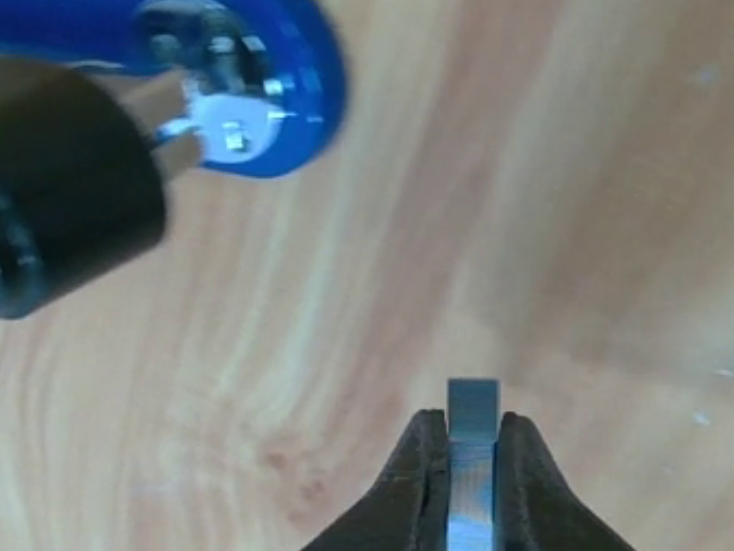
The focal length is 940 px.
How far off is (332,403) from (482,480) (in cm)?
7.4

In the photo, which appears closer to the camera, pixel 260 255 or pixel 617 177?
pixel 617 177

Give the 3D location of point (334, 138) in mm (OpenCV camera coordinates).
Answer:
(-5, -23, 161)

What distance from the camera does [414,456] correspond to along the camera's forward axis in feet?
0.382

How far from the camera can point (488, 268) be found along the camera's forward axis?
0.524 ft

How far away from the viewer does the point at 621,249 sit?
14.4 cm

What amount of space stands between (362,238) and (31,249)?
0.067 meters

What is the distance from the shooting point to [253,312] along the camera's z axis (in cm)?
19.7

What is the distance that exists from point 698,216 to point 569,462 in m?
0.062

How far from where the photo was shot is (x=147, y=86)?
13.9cm

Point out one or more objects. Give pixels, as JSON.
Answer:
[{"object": "short grey metal staple strip", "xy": [471, 478]}]

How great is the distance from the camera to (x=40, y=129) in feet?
0.388

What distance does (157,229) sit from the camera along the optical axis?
0.131 meters

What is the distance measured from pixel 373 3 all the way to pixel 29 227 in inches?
2.36

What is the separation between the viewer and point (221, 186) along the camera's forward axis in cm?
18.1

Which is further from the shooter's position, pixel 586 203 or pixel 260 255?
pixel 260 255

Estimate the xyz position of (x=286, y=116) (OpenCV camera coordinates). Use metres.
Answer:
(-0.012, -0.025, 0.153)

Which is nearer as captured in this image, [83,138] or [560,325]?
[83,138]
